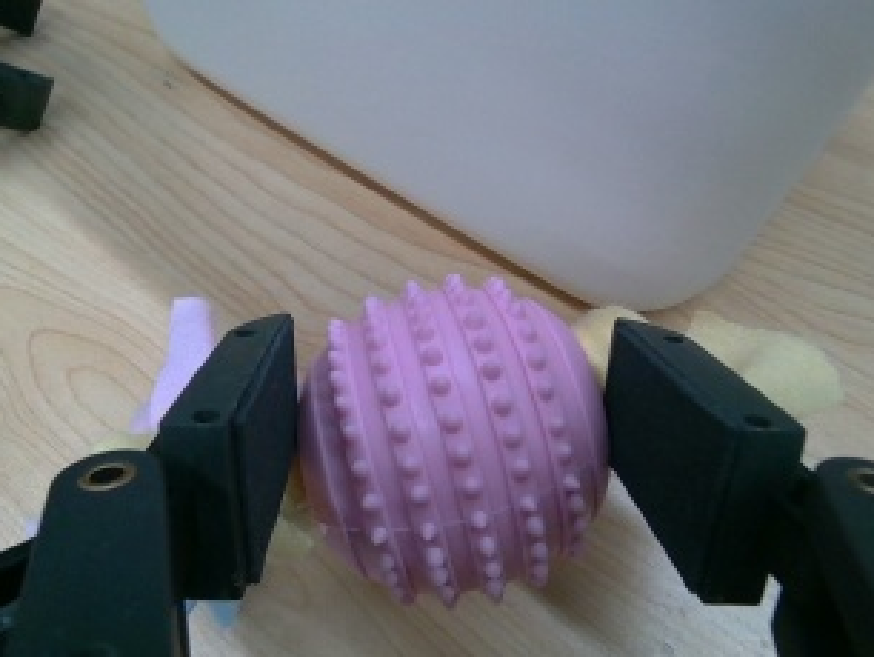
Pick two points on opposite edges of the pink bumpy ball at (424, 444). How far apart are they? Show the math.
True span ≈ 4.8 cm
Endpoints: (300, 460), (604, 422)
Span in the image = sqrt((604 - 300)^2 + (460 - 422)^2) = 306 px
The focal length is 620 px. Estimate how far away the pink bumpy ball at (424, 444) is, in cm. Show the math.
Depth = focal length * true span / span in the image = 620 * 4.8 / 306 = 9.7 cm
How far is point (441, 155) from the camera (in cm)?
18.1
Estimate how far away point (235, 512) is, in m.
0.074
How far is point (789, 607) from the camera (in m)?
0.070
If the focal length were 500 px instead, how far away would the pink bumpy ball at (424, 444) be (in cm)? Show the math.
Depth = focal length * true span / span in the image = 500 * 4.8 / 306 = 7.8 cm
